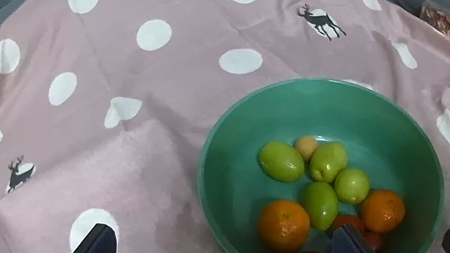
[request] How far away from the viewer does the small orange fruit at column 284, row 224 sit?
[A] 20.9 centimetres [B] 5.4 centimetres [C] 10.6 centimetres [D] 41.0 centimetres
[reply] [A] 20.9 centimetres
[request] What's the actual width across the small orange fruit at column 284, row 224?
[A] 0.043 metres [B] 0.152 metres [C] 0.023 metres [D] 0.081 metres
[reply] [A] 0.043 metres
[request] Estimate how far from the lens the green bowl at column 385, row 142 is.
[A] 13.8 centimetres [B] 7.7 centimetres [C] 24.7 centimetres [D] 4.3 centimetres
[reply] [C] 24.7 centimetres
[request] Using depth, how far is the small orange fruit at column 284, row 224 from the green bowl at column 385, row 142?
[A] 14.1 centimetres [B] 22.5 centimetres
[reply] [A] 14.1 centimetres
